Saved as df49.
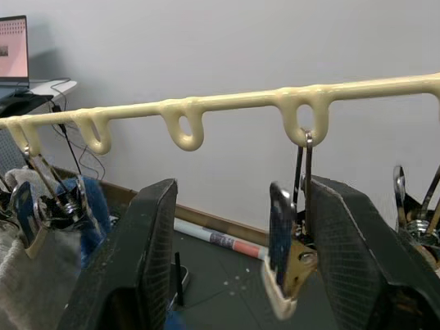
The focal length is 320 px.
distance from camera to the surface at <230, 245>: 45.6 inches
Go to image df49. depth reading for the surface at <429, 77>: 3.3 inches
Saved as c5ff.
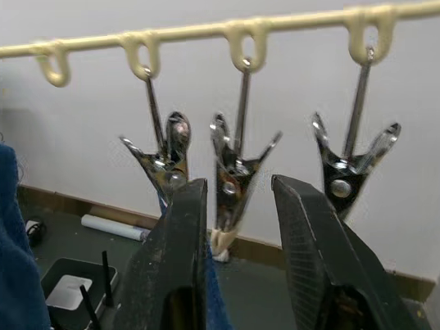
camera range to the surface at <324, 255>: 2.6 inches
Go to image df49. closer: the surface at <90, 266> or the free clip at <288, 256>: The surface at <90, 266>
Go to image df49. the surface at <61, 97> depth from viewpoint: 36.9 inches
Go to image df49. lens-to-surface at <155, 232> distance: 2.8 inches
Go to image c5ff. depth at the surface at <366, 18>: 6.4 inches
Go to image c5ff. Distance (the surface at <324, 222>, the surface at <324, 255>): 0.4 inches
